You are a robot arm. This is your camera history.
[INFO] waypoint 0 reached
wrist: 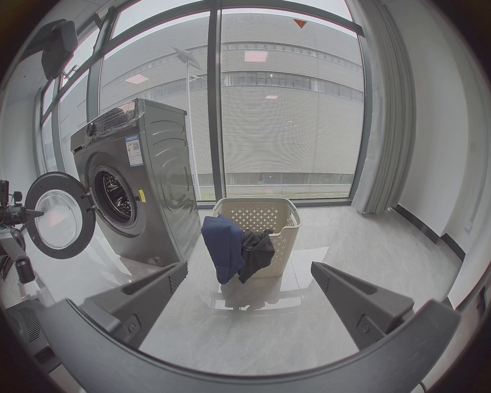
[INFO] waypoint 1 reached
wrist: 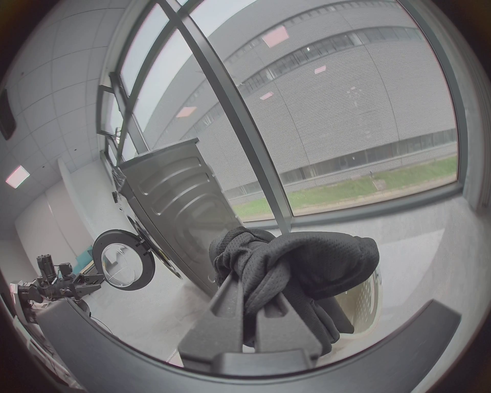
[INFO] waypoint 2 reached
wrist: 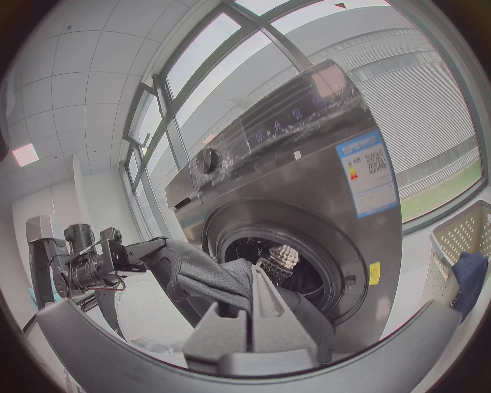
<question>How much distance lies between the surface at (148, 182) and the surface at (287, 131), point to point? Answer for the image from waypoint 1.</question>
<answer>They're about 77.5 centimetres apart.</answer>
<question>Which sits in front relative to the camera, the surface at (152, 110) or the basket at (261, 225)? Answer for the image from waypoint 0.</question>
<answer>Looks like the surface at (152, 110).</answer>
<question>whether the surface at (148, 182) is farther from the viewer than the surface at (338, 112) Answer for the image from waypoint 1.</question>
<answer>nope</answer>
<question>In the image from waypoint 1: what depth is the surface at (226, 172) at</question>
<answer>110.9 centimetres from the camera.</answer>
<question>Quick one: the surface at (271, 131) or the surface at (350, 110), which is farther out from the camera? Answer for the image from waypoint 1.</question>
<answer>The surface at (271, 131), I'd say.</answer>
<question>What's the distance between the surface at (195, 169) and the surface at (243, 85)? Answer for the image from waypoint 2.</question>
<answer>About 108.2 centimetres.</answer>
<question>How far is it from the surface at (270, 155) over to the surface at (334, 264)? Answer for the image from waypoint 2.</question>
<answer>I'd say 23.0 centimetres.</answer>
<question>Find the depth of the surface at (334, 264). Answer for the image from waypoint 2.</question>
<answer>Its depth is about 20.2 centimetres.</answer>
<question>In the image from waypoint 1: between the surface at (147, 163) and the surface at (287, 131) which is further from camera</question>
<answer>That's the surface at (287, 131).</answer>
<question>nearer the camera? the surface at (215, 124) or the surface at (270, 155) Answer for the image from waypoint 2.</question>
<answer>Going with the surface at (270, 155).</answer>
